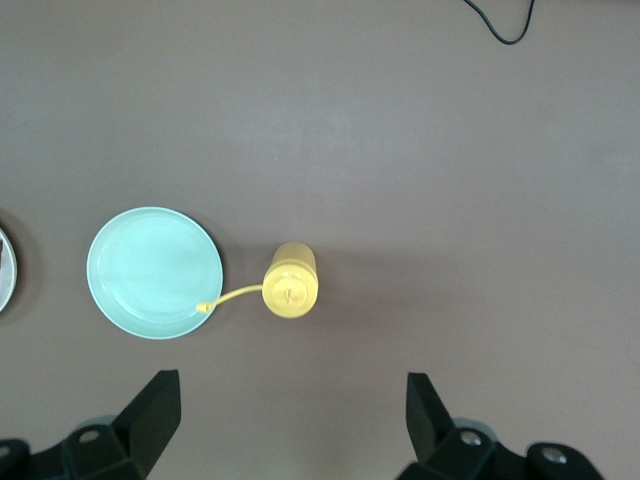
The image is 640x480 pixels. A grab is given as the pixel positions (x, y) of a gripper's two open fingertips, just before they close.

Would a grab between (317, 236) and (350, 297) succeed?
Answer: No

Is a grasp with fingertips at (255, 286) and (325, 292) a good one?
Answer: Yes

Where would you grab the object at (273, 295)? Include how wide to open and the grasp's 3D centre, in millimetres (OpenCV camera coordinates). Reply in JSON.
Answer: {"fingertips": [[256, 277], [325, 293]], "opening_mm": 82, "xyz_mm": [-37, 51, 450]}

